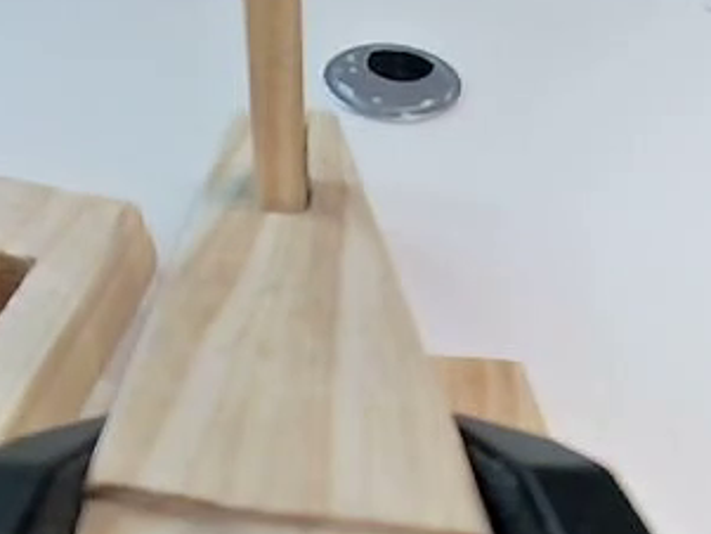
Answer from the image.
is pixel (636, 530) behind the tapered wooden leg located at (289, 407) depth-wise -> no
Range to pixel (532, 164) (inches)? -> It's about 11.7 inches away.
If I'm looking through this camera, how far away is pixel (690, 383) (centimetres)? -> It's about 22.0 centimetres away.
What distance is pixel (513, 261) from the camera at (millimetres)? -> Roughly 254 millimetres from the viewpoint.
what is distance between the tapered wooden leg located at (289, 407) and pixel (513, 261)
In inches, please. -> Estimated: 7.1 inches.
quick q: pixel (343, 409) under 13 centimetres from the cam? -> yes
